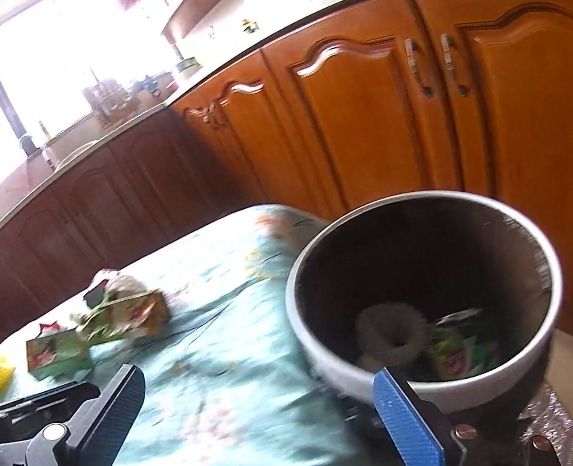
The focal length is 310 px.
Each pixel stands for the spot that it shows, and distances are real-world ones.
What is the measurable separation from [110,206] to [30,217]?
440 mm

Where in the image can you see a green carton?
[457,348]

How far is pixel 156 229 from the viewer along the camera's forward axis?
152.5 cm

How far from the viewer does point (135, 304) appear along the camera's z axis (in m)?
0.29

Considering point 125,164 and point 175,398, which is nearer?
point 175,398

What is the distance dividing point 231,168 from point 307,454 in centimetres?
127.9

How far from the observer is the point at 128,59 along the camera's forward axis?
172.3 cm

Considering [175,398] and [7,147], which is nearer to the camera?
[175,398]

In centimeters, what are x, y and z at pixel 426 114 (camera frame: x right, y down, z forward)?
(26.8, -23.2, 51.8)

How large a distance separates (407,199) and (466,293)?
0.359ft

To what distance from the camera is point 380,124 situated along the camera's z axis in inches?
24.44

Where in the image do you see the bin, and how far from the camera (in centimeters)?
[303,339], 17.6 centimeters

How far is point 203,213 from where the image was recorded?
1.64 meters

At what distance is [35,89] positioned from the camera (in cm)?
141.6

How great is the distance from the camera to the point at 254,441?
156mm

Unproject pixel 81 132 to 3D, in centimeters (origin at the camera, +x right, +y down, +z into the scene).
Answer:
(-121.2, -67.0, 151.5)

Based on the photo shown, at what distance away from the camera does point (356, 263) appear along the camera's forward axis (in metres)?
0.28

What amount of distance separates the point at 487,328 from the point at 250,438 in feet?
0.76

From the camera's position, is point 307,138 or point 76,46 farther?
point 76,46
